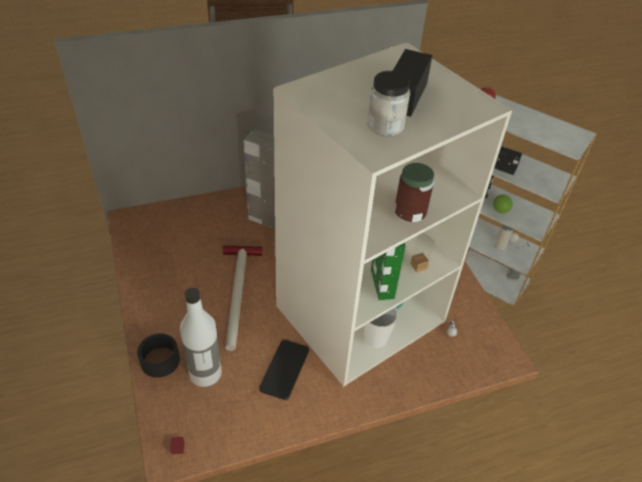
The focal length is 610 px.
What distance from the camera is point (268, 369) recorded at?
4.856 feet

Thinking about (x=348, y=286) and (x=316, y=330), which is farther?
(x=316, y=330)

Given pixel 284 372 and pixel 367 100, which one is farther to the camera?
pixel 284 372

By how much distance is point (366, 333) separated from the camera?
1.506 metres

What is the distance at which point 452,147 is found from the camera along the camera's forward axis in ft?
4.261

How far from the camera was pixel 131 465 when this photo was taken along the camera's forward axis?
7.320ft

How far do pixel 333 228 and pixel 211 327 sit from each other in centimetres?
36.7

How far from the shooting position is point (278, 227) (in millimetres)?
1398

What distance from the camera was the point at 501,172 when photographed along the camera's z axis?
8.099 feet

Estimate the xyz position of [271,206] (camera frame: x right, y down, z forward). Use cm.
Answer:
(-14.2, -9.9, 175.8)

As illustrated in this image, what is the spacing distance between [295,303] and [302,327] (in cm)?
7.1

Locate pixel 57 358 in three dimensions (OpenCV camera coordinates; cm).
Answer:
(-107.5, 48.2, 252.5)

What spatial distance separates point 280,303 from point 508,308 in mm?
1562

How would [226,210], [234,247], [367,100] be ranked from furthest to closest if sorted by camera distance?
[226,210] → [234,247] → [367,100]

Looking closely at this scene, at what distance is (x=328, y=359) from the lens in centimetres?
147.5

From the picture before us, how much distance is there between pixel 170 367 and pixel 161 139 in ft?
2.136

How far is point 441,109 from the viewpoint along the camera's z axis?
1.128 meters
